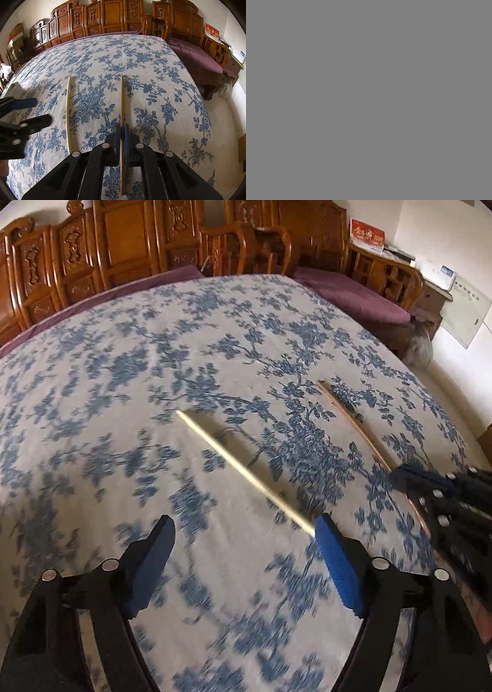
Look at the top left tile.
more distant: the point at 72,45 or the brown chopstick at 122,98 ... The point at 72,45
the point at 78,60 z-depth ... 0.26 metres
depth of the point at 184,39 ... 0.75 metres
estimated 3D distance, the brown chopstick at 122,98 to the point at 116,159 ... 0.11 metres
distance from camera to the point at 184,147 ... 0.11 metres
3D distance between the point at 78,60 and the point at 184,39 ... 1.20 metres
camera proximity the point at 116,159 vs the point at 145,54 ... The point at 116,159
